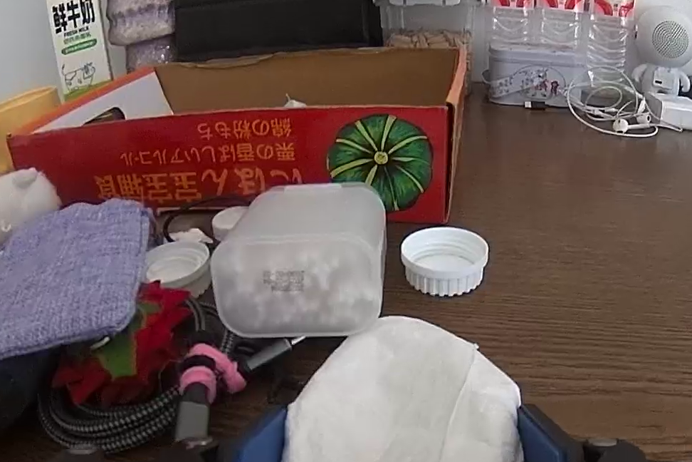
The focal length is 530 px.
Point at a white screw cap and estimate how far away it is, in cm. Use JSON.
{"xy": [443, 262], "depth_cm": 24.4}
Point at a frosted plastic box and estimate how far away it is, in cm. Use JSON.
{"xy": [301, 269], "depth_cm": 18.5}
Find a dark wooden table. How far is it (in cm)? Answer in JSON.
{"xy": [650, 276], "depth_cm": 25.7}
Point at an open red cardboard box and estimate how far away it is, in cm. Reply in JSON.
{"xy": [230, 162], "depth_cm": 29.3}
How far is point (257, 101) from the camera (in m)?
0.495
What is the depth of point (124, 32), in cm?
56.7
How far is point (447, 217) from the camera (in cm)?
30.3
